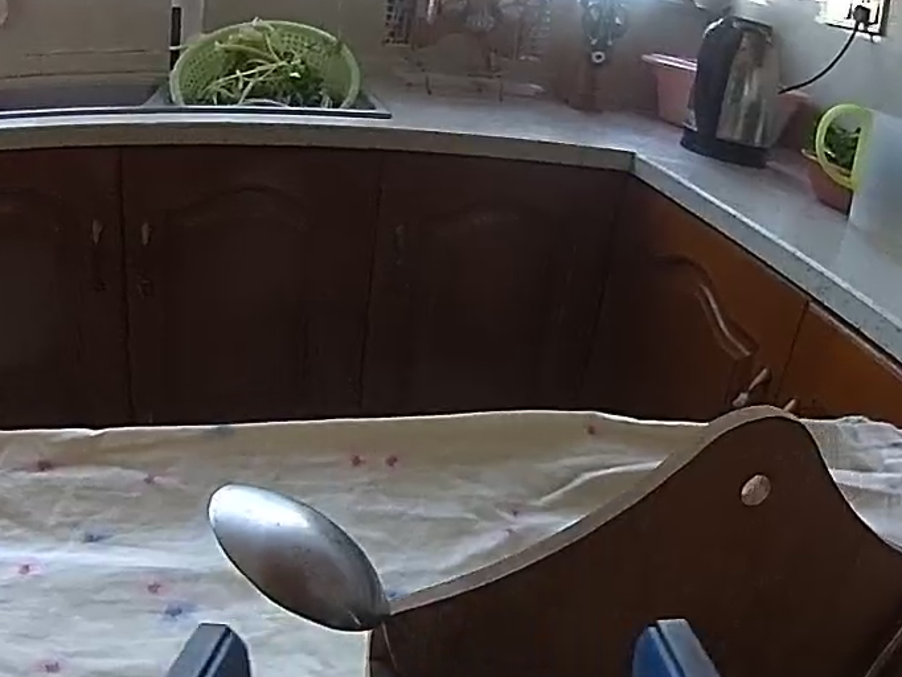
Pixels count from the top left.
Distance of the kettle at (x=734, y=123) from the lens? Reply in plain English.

Depth: 116.4 cm.

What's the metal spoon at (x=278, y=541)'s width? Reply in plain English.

Around 1.8 cm across.

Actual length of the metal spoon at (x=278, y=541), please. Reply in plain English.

Roughly 3.7 cm at its longest.

